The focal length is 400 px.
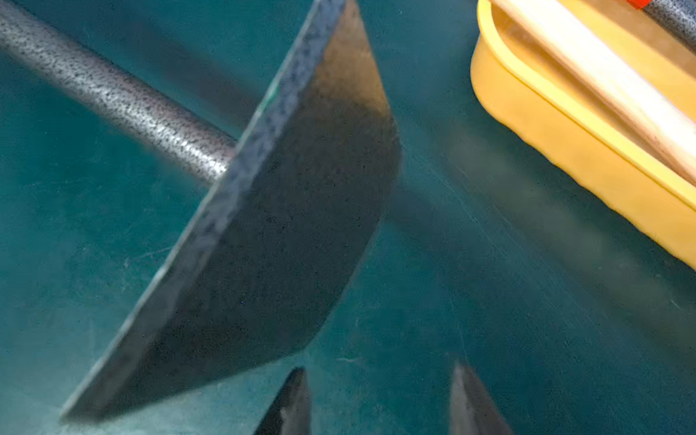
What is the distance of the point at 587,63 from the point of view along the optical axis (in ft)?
0.714

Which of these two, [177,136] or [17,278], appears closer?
[177,136]

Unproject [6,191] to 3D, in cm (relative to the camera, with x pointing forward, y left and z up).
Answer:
(25.9, 21.0, 1.6)

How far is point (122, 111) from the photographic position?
0.164 metres

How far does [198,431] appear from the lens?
22.2 centimetres

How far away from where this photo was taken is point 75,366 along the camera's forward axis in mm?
229

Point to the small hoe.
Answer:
(269, 216)

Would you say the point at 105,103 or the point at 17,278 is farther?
the point at 17,278

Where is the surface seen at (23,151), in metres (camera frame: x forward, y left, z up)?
(0.269, 0.209, 0.041)

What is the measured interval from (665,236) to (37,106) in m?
0.410

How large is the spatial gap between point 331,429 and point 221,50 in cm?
25.5

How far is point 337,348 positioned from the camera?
0.237m

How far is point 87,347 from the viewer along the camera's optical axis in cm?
23.2

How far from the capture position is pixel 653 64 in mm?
313

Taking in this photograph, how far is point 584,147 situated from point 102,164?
0.985ft

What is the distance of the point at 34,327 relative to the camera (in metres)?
0.234

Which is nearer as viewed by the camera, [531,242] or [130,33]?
[531,242]

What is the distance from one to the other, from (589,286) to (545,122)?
104 millimetres
